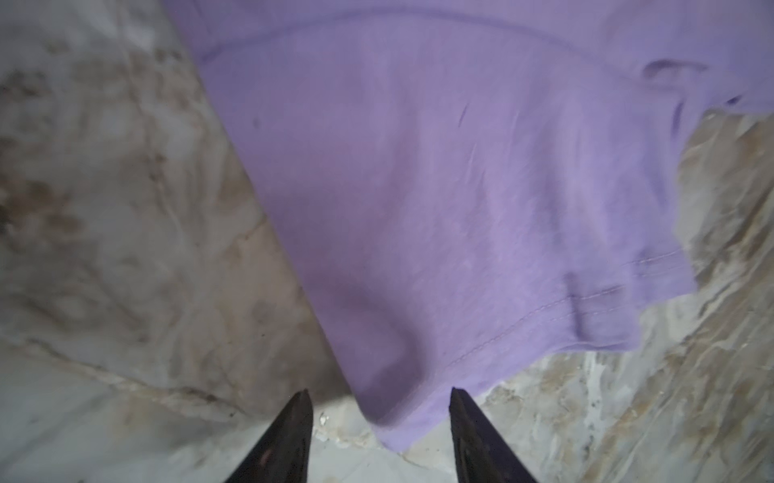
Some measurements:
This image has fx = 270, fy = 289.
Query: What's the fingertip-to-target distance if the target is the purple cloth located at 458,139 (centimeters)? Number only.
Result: 9.1
